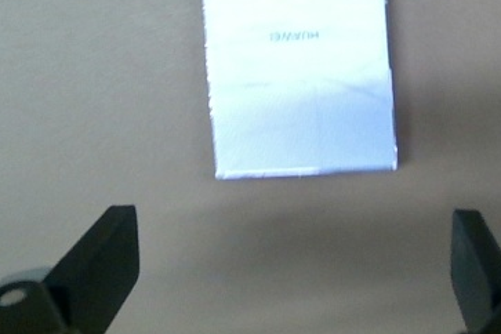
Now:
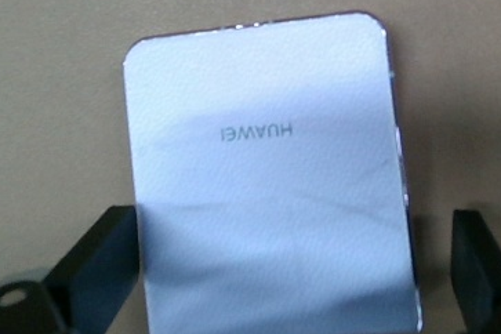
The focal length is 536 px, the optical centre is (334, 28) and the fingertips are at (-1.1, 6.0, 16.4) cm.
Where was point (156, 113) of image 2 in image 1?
[227, 22]
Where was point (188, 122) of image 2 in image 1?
[248, 28]
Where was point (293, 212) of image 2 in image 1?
[317, 90]
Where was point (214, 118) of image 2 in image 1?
[266, 25]
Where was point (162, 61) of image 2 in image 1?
out of view
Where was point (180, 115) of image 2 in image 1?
[243, 23]
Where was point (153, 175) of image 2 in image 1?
[224, 63]
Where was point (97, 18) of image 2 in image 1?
out of view
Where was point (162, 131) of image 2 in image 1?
[230, 34]
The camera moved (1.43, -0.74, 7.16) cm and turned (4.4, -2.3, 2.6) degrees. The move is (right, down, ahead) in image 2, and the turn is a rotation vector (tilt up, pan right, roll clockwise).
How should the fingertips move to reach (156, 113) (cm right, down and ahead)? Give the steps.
In image 1: (227, 22)
Lens distortion: small
Without the rotation = (227, 22) rotated by (-4.4, 2.3, -2.6) degrees = (250, 67)
Parallax in x = 250 - 156 = 94 px
Pixels from centre = 250 - 334 = -84 px
Depth = (focal length × move right - pixels from centre × move ahead) / parallax = (536 × 1.43 - (-84) × 7.16) / 94 = (766.48 - (-601.44)) / 94 = 1367.92 / 94 = 14.6 cm
Right of the camera = (x - centre x) × depth / focal length = (156 - 334) × 14.6 / 536 = -4.8 cm
Down from the camera = (y - centre y) × depth / focal length = (113 - 28) × 14.6 / 536 = 2.3 cm
From the fingertips = (right, down, depth) - fingertips = (-4.8, 2.3, 14.6) - (-1.1, 6.0, 16.4) = (-3.7, -3.7, -1.8) cm
Between the fingers? no
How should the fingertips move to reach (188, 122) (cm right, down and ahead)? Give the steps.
In image 1: (248, 28)
Lens distortion: small
Without the rotation = (248, 28) rotated by (-4.4, 2.3, -2.6) degrees = (271, 73)
Parallax in x = 271 - 188 = 83 px
Pixels from centre = 271 - 334 = -63 px
Depth = (focal length × move right - pixels from centre × move ahead) / parallax = (536 × 1.43 - (-63) × 7.16) / 83 = (766.48 - (-451.08)) / 83 = 1217.56 / 83 = 14.7 cm
Right of the camera = (x - centre x) × depth / focal length = (188 - 334) × 14.7 / 536 = -4.0 cm
Down from the camera = (y - centre y) × depth / focal length = (122 - 28) × 14.7 / 536 = 2.6 cm
From the fingertips = (right, down, depth) - fingertips = (-4.0, 2.6, 14.7) - (-1.1, 6.0, 16.4) = (-2.9, -3.4, -1.7) cm
Between the fingers? no
